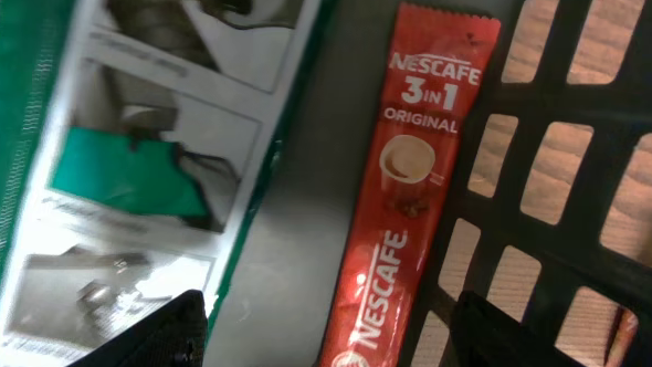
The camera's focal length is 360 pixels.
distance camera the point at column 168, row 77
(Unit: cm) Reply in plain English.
The point at column 168, row 77 sits 10.4 cm from the camera.
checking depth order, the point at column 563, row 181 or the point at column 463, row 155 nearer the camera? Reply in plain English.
When the point at column 563, row 181 and the point at column 463, row 155 are compared by distance to the camera, the closer is the point at column 463, row 155.
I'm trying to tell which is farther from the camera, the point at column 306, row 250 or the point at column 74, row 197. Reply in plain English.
Between the point at column 306, row 250 and the point at column 74, row 197, the one lying at greater depth is the point at column 306, row 250.
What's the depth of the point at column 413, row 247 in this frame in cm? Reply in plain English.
The distance between the camera and the point at column 413, row 247 comes out to 12.9 cm.
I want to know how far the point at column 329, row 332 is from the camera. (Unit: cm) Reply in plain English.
The camera is separated from the point at column 329, row 332 by 13.9 cm.
